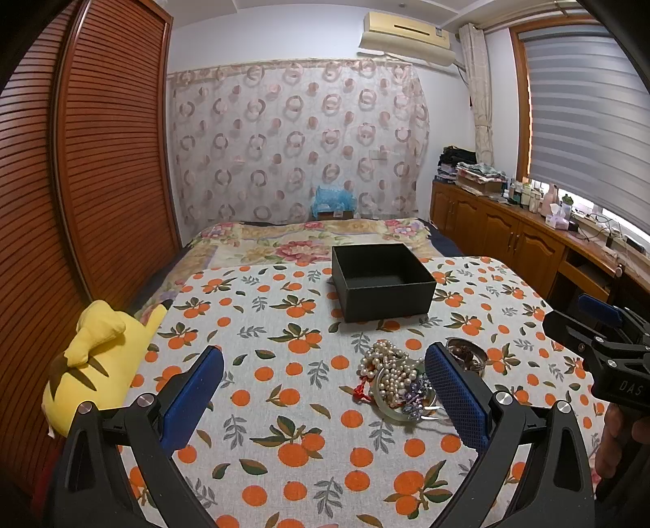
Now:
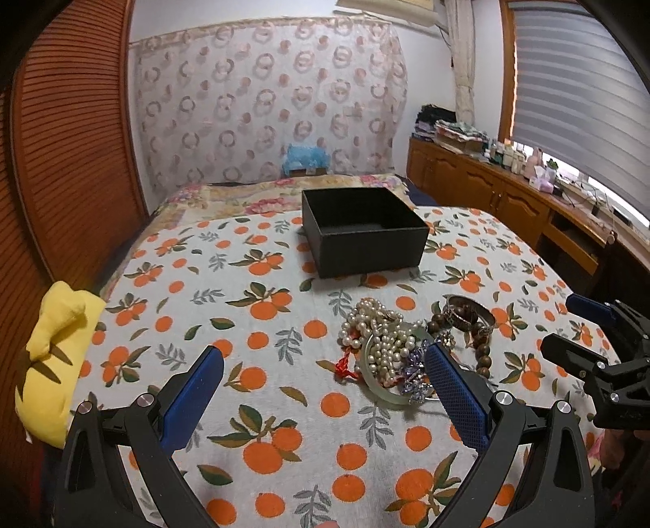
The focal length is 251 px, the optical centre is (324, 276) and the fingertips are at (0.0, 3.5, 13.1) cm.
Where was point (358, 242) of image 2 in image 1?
[377, 295]
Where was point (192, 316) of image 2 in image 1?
[239, 346]
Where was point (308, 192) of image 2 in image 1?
[337, 249]
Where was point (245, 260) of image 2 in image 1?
[283, 303]
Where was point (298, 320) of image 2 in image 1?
[326, 355]
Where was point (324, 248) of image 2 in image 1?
[349, 299]
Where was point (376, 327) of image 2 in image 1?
[387, 362]
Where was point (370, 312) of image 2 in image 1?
[383, 351]
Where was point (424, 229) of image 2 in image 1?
[432, 283]
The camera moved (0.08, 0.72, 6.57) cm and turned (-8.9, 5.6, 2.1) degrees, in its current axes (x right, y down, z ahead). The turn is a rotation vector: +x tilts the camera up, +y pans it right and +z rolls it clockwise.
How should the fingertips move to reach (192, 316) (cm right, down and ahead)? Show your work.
Match in image 1: (239, 346)
Lens distortion: too large to triangulate
Depth by eye ≈ 22.9 cm
Right of the camera ≈ -13.6 cm
Down from the camera ≈ 4.1 cm
Offset = (right, down, depth) − fingertips = (-13.6, 4.1, 22.9) − (0.0, 3.5, 13.1) = (-13.6, 0.6, 9.8) cm
If I closed now, would that point be between the fingertips? no
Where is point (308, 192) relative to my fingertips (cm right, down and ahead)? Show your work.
Match in image 1: (337, 249)
Lens distortion: too large to triangulate
Depth by eye ≈ 33.2 cm
Right of the camera ≈ -2.3 cm
Down from the camera ≈ -11.6 cm
Offset = (right, down, depth) − fingertips = (-2.3, -11.6, 33.2) − (0.0, 3.5, 13.1) = (-2.3, -15.1, 20.1) cm
If I closed now, would that point be between the fingertips? no
